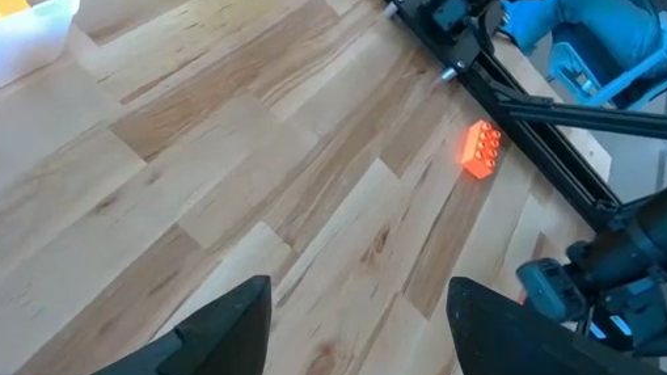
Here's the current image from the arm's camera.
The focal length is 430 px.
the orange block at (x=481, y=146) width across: 1.5 inches.
